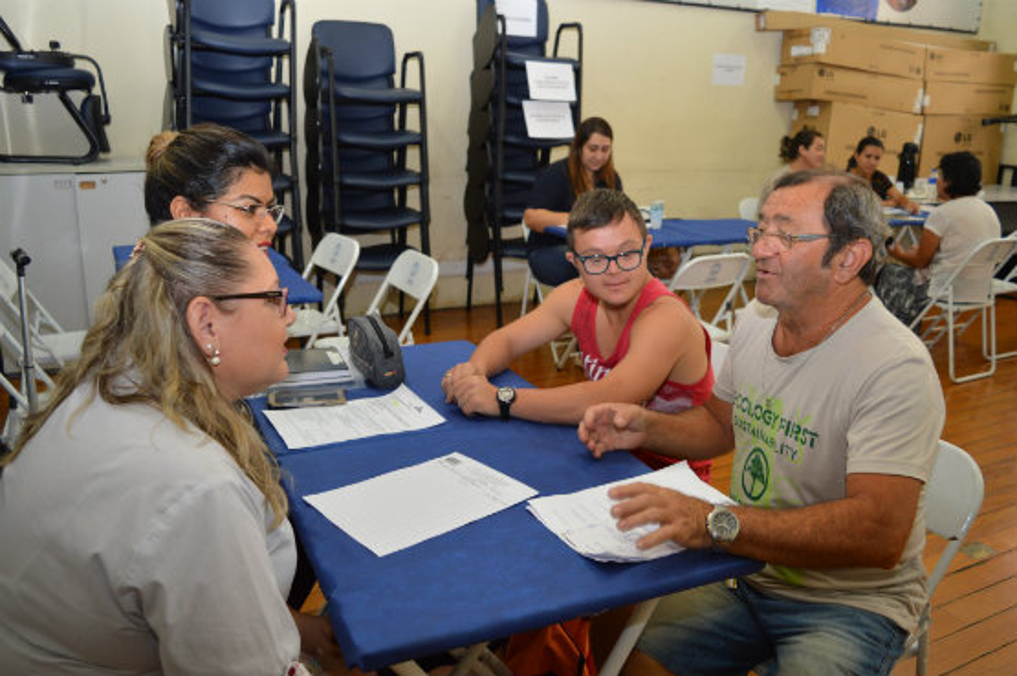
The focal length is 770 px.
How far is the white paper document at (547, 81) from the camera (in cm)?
513.7
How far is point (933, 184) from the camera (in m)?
6.277
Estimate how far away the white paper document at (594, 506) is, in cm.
130.4
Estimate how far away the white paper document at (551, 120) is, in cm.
521.5
